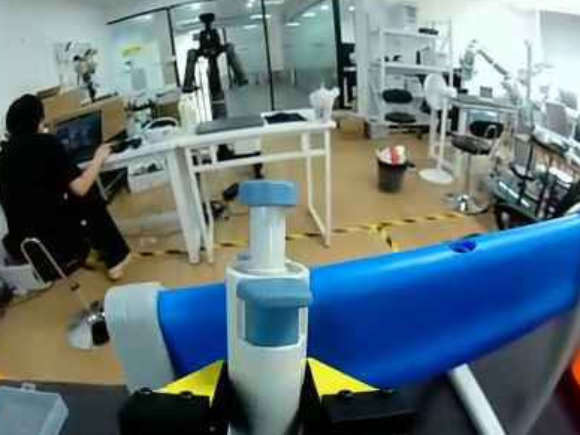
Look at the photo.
From where the picture was taken, the spot at (105, 389) is about 0.32 m away.
From the viewpoint of this photo, the spot at (482, 26) is 3.84 m away.
The pipette at (269, 317) appears at a camera distance of 0.08 m.
The spot at (3, 352) appears at a camera distance of 1.16 m.
The photo places the spot at (467, 223) at a depth of 2.11 m.
From the viewpoint of this photo, the spot at (287, 6) is 4.67 m away.
The z-distance from the camera to the spot at (183, 150) is 1.57 m.
